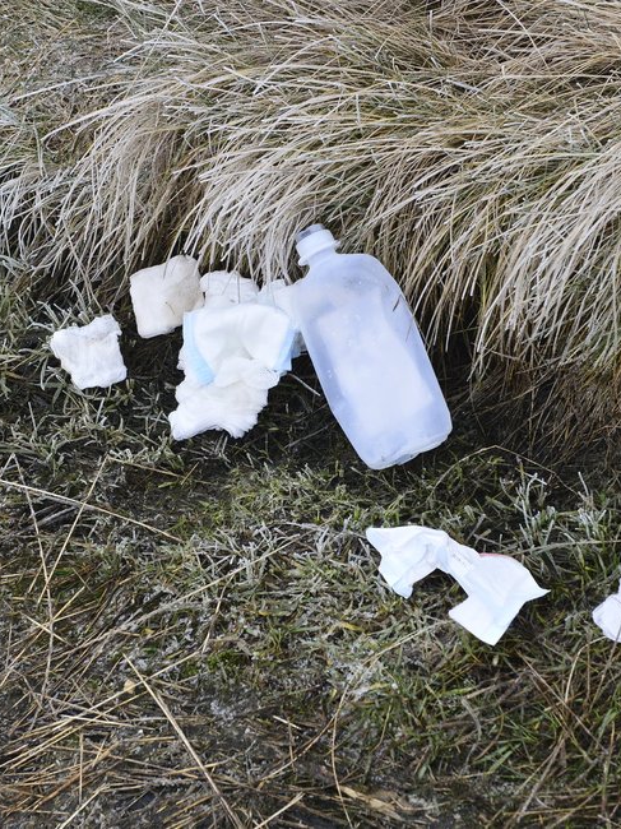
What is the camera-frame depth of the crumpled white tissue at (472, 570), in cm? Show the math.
Edge pixels: (366, 529), (518, 613)
Physical size across the line of sight ≈ 36.0 cm
Size in pixels = √((518 - 366)² + (613 - 529)²) = 174 px
Focal length ≈ 950 px
Depth = focal length × physical size / size in pixels = 950 × 36.0 / 174 = 196.6 cm
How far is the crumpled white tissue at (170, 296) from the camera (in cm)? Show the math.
Edge pixels: (157, 265), (171, 332)
Physical size across the line of sight ≈ 17.8 cm
Size in pixels = √((171 - 157)² + (332 - 265)²) = 68 px
Depth = focal length × physical size / size in pixels = 950 × 17.8 / 68 = 248.7 cm
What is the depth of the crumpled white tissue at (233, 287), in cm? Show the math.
Edge pixels: (203, 295), (258, 286)
Physical size across the line of sight ≈ 14.0 cm
Size in pixels = √((258 - 203)² + (295 - 286)²) = 56 px
Depth = focal length × physical size / size in pixels = 950 × 14.0 / 56 = 237.5 cm
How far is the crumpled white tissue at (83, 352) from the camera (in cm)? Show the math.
Edge pixels: (53, 355), (121, 331)
Physical size across the line of sight ≈ 18.4 cm
Size in pixels = √((121 - 53)² + (355 - 331)²) = 72 px
Depth = focal length × physical size / size in pixels = 950 × 18.4 / 72 = 242.8 cm
